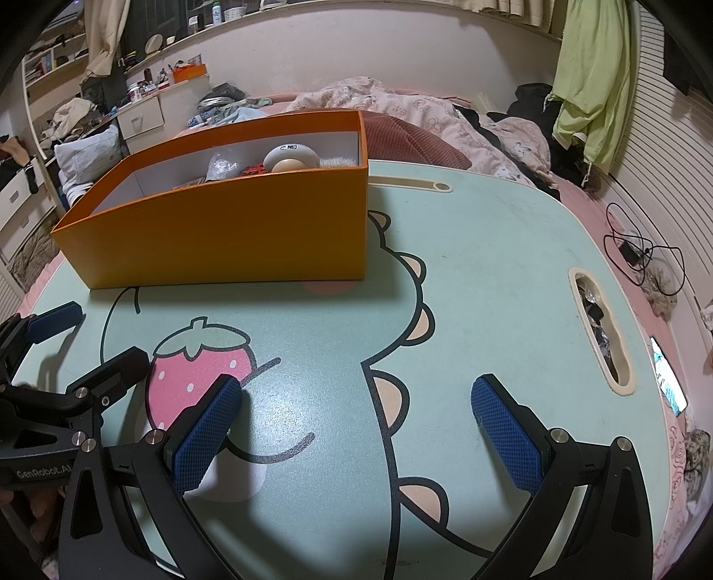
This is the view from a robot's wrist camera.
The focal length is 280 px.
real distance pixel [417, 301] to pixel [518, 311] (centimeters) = 6.7
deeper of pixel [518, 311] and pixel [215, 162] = pixel [215, 162]
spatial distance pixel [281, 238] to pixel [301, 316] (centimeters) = 4.4
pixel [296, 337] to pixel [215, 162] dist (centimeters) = 20.6
